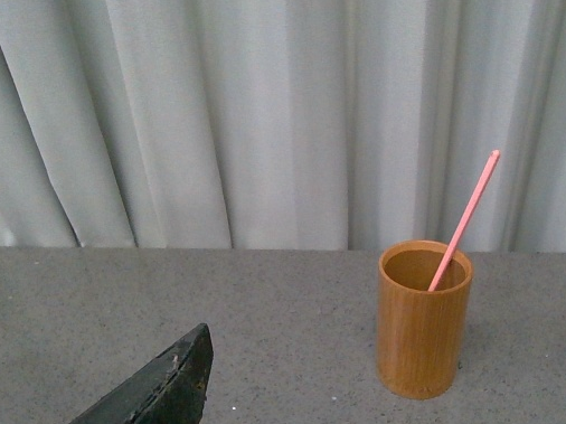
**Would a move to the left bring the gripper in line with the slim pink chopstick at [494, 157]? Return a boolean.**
false

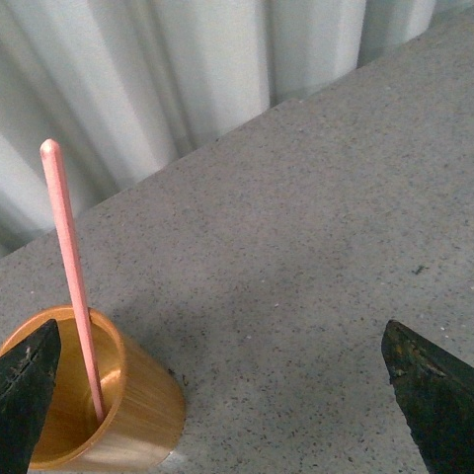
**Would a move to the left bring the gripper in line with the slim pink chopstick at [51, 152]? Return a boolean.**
true

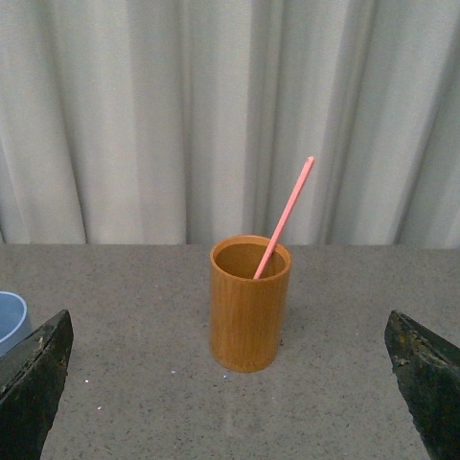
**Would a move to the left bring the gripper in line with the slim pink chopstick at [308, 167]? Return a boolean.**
false

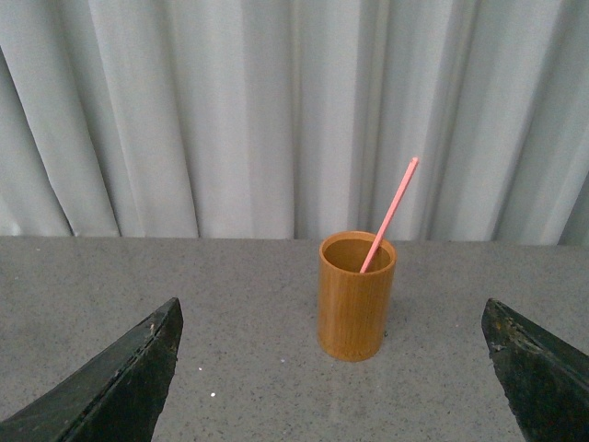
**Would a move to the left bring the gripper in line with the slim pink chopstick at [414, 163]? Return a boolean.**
false

